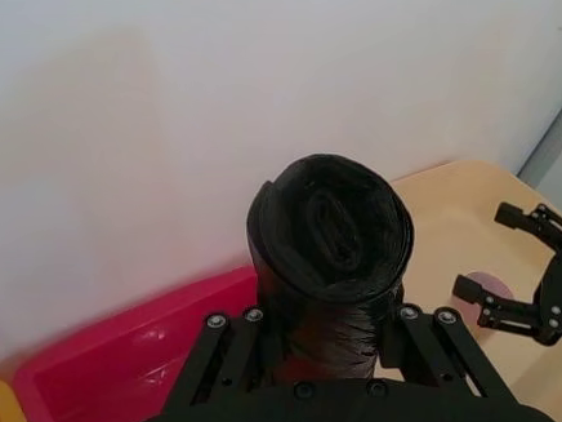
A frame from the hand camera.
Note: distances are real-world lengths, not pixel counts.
- Calculate the distance from pixel (380, 27) to pixel (362, 190).
- 219 millimetres
- Calculate the distance from pixel (71, 185) to pixel (424, 340).
- 189 millimetres
- Calculate the distance from pixel (251, 289) to pixel (427, 7).
- 245 millimetres
